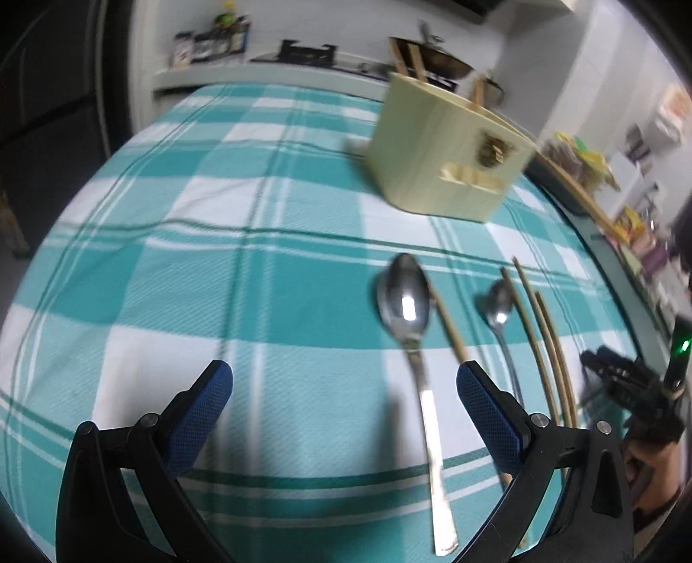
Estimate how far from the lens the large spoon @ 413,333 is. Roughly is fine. Estimated at 0.17 m.
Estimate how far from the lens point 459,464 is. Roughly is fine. Estimated at 0.13 m.
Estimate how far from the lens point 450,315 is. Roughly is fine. Estimated at 0.20 m.
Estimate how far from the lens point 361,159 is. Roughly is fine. Estimated at 0.32 m.
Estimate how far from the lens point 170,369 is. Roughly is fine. Estimated at 0.12 m.
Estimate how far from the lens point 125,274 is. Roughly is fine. Estimated at 0.15 m.
